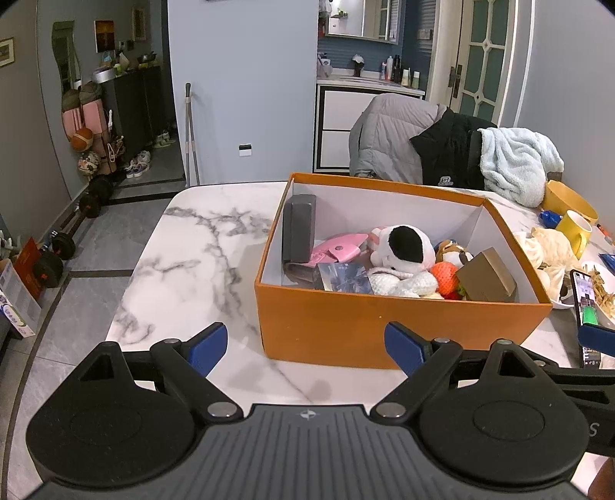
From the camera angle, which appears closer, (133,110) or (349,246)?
(349,246)

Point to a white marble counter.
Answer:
(192, 246)

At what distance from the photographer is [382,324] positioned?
235 mm

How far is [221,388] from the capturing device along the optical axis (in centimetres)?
26.5

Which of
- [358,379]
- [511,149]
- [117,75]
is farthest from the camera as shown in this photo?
[117,75]

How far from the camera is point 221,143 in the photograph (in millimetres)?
1747

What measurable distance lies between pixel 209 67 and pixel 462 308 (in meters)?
1.82

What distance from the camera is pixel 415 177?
0.93 metres

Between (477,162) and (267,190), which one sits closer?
(267,190)

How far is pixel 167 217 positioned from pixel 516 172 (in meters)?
0.84

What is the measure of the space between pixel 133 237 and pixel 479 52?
96.82 inches

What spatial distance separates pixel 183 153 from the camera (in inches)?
67.38

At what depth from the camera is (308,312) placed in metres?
0.23

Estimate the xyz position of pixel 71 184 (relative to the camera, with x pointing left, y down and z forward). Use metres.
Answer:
(2.030, -0.629, 1.772)

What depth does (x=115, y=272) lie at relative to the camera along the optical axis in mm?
1360

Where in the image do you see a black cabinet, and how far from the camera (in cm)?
[135,108], 224.8 cm

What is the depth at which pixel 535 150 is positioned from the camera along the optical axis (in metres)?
0.59

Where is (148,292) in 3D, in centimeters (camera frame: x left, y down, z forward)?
(22.4, 4.8, 35.3)

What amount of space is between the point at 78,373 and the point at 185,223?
0.45 m
